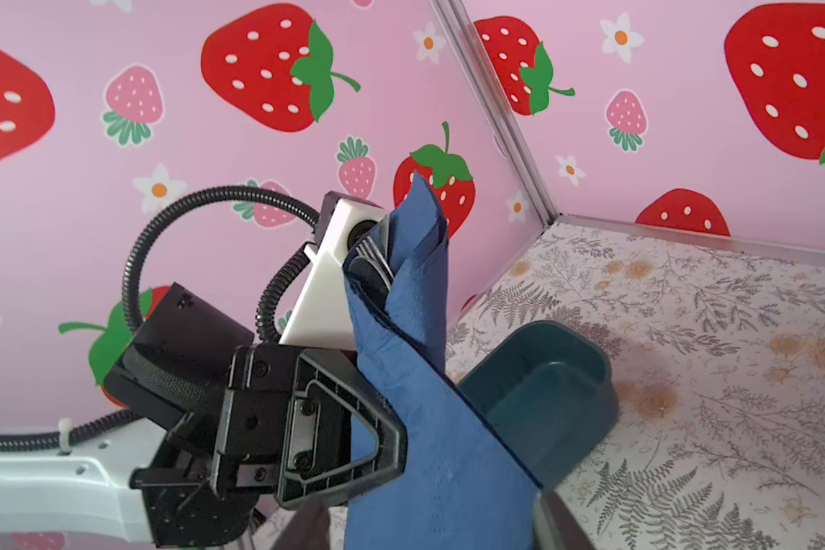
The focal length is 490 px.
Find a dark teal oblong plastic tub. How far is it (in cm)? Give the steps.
Location: (541, 393)
Edges: (503, 342), (595, 444)
Size in the image = √((595 − 503)² + (444 − 342)²) = 137 px
Actual size ≈ 16.7 cm
Distance = focal length × actual size ÷ size in the image = 490 × 16.7 ÷ 137 = 59.7 cm
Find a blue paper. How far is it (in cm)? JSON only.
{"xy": [440, 540], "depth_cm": 14.6}
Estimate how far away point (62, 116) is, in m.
0.600
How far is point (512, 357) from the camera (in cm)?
64.4
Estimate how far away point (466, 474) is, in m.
0.144
